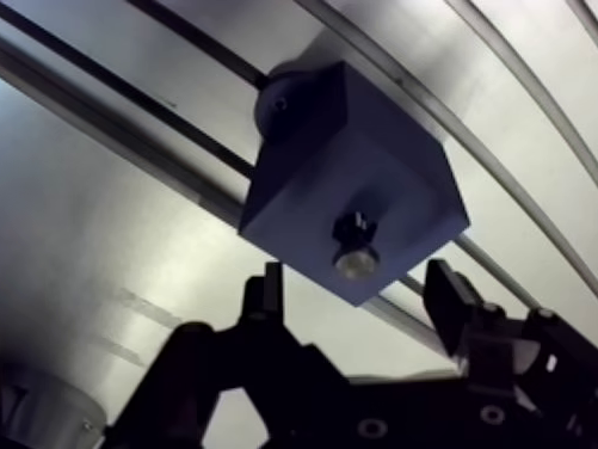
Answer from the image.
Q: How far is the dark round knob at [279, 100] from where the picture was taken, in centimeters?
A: 22.6 cm
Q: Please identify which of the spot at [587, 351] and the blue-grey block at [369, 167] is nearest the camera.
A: the spot at [587, 351]
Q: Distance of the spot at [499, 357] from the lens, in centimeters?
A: 10.3 cm
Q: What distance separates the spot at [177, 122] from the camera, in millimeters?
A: 252 mm
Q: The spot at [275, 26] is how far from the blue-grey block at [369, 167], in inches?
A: 3.5 in
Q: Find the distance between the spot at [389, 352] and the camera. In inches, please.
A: 13.9 in
